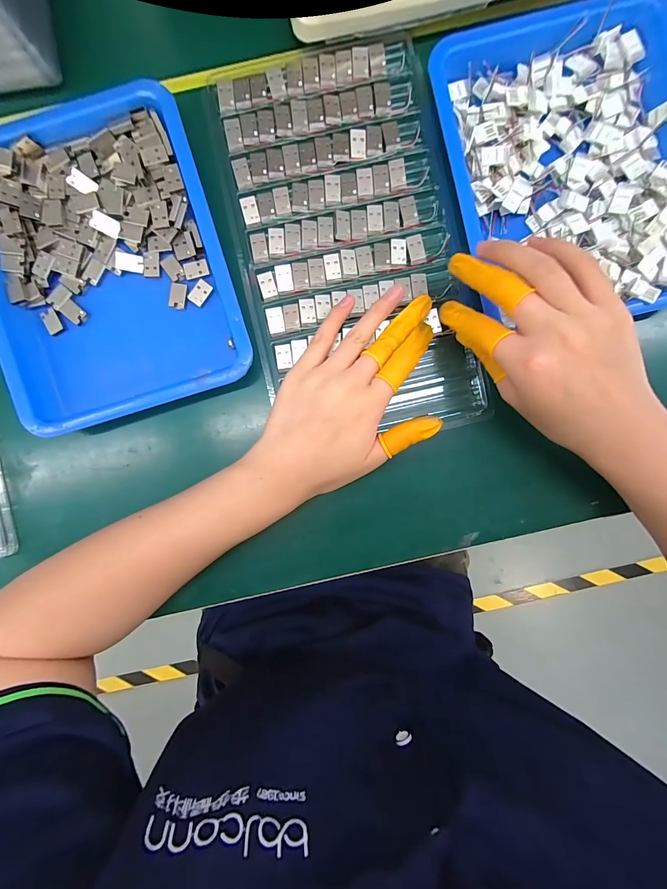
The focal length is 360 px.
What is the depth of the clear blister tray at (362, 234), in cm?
26.9
